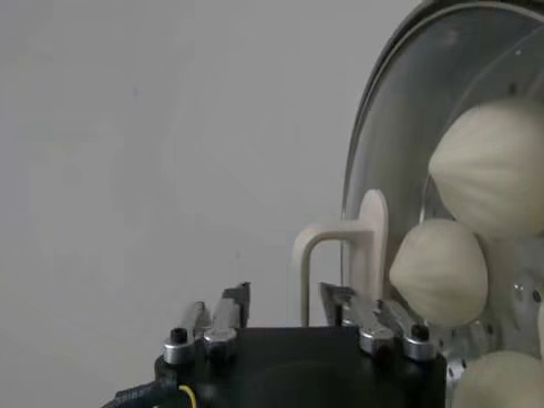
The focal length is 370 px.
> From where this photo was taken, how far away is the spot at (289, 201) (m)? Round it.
0.51 meters
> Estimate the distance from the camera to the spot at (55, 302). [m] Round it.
0.53 meters
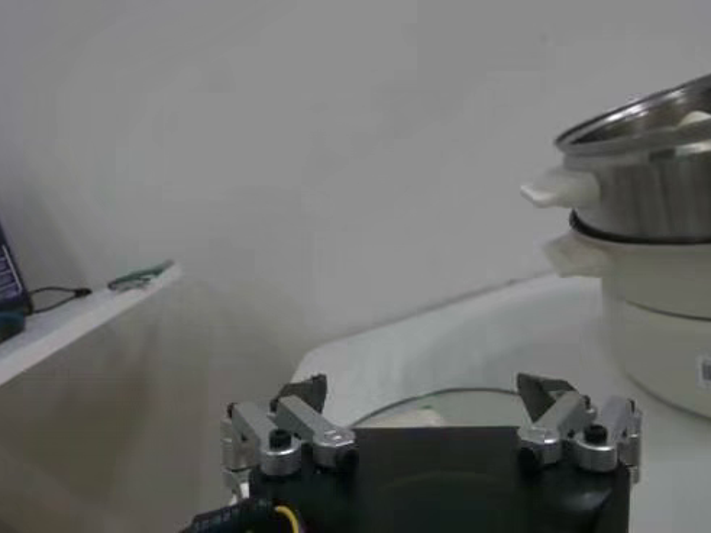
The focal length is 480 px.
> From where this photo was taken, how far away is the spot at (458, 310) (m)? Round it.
0.70 meters
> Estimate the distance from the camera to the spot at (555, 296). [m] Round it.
0.62 meters
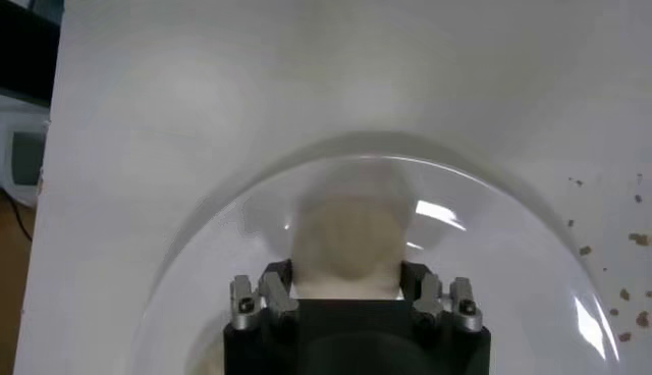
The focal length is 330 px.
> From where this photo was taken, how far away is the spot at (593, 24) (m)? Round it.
0.26 meters
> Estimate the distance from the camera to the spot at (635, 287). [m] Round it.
0.24 meters
